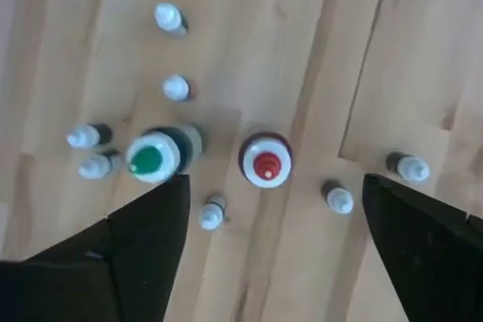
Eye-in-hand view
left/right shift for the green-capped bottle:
left by 6.1 cm
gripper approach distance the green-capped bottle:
7.5 cm
